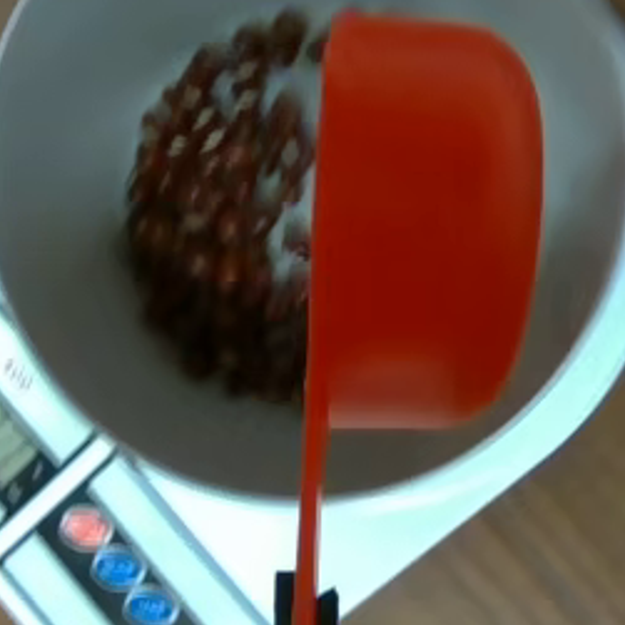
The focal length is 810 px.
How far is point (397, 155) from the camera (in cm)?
9.8
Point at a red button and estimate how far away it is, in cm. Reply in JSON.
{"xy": [85, 534], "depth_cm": 22.7}
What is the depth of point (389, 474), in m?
0.15
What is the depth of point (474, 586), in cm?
23.4
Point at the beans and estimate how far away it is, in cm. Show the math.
Position in the image: (220, 237)
Opposite edges: (209, 381), (228, 38)
Size in pixels = sqrt((228 - 209)^2 + (381 - 38)^2) = 344 px
Actual size ≈ 7.7 cm
Depth = focal length * actual size / size in pixels = 810 * 7.7 / 344 = 18.1 cm
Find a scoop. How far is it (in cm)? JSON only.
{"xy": [424, 225], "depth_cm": 9.9}
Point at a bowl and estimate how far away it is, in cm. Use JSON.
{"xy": [33, 113], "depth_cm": 15.7}
